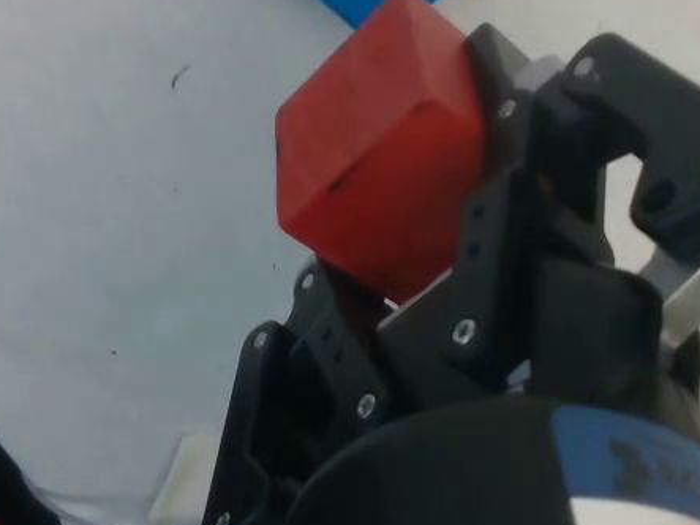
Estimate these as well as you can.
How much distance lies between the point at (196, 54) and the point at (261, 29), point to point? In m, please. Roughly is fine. 0.03 m
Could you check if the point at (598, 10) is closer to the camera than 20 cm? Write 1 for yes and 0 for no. 0
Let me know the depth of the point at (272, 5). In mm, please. 399 mm
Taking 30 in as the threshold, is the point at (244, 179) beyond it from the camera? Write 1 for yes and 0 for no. 0
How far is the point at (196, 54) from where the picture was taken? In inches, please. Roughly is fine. 16 in
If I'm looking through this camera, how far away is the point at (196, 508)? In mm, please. 672 mm
